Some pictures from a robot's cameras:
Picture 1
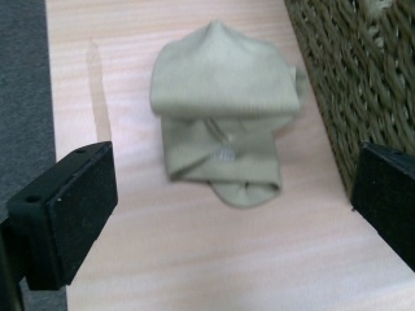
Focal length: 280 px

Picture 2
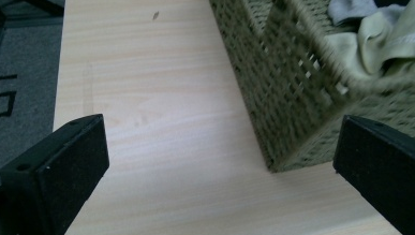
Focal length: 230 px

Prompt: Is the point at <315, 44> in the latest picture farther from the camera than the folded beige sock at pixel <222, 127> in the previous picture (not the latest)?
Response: No

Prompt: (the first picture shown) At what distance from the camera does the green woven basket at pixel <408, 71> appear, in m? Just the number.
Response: 0.124

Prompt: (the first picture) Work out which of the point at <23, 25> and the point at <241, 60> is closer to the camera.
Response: point at <241, 60>

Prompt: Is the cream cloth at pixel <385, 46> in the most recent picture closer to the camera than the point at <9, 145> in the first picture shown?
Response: Yes

